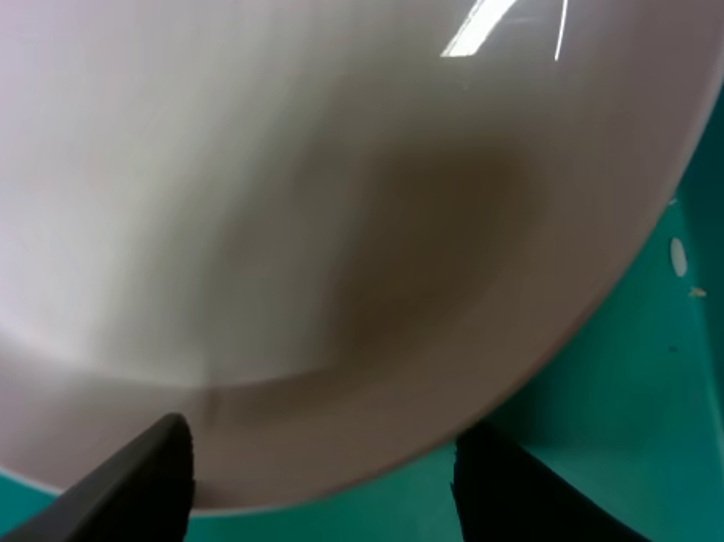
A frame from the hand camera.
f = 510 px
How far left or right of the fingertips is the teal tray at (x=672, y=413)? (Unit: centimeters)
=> About 6.5cm to the right, I think.
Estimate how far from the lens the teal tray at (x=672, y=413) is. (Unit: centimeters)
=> Close to 9.3cm.
